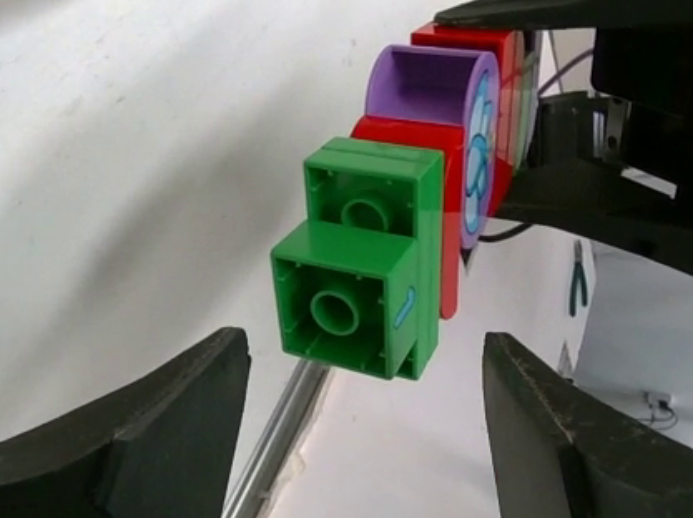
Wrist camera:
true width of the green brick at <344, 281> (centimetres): 3.5
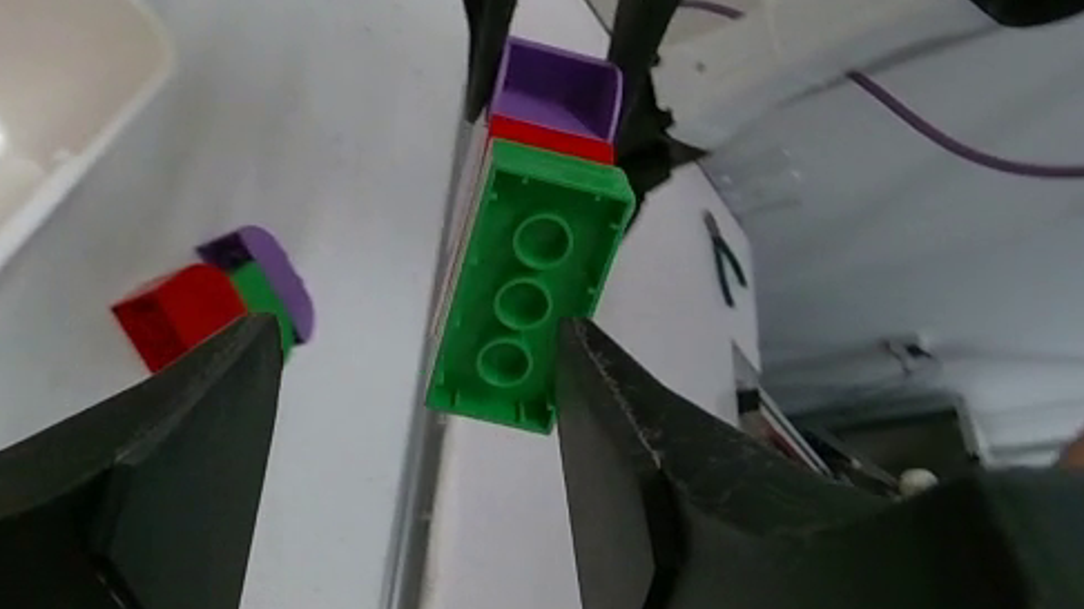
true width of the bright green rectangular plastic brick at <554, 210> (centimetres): 3.2
